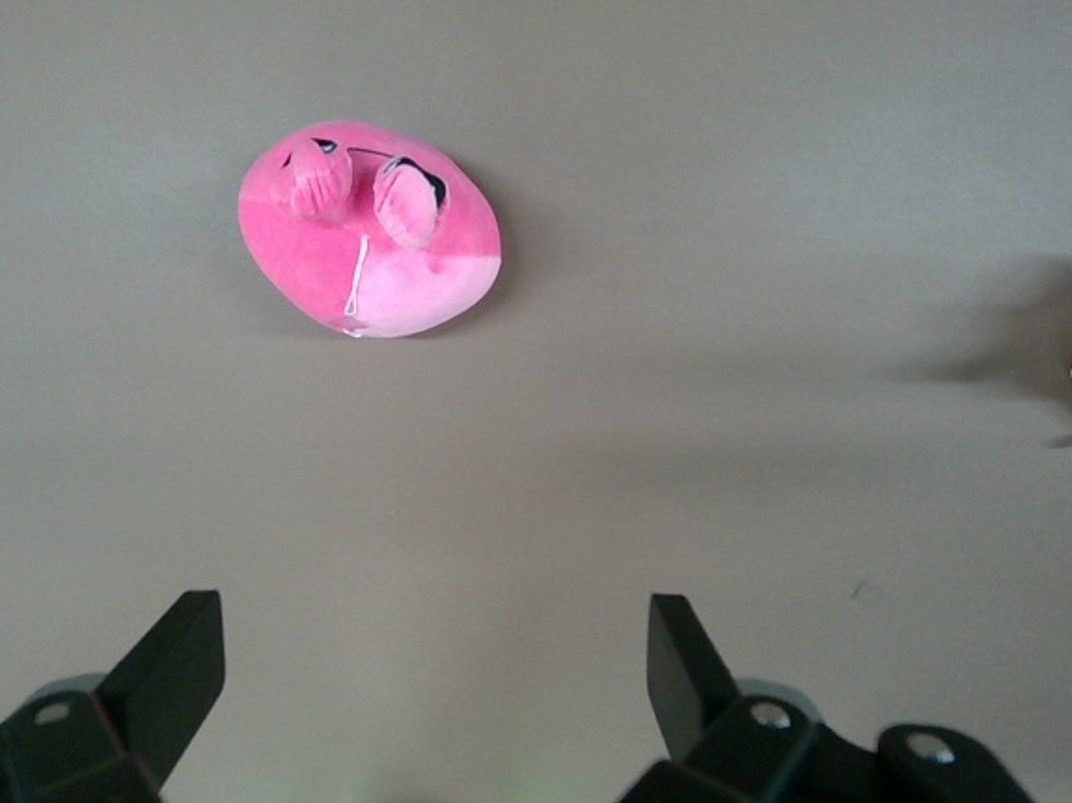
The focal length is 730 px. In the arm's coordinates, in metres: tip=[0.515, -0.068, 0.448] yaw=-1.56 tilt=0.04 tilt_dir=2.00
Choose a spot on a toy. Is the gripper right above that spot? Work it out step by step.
Toy: at (368, 231)
Spot straight below the gripper: (490, 381)
Error right in the image ≈ -0.072 m
Error up in the image ≈ 0.116 m
Image right, in the arm's axes = (cos(yaw), sin(yaw)) = (cos(-1.56), sin(-1.56)) = (0.011, -1.000)
Image up, in the arm's axes = (-sin(yaw), cos(yaw)) = (1.000, 0.011)
Move = error right * image right + error up * image up = -0.072 * (0.011, -1.000) + 0.116 * (1.000, 0.011) = (0.115, 0.073) m
New position = tip + move = (0.515, -0.068) + (0.115, 0.073) = (0.630, 0.005) m
Length of the move = sqrt(0.115^2 + 0.073^2) = 0.136 m
Lined up (within 0.02 m)? 0.136 >= 0.02, so no
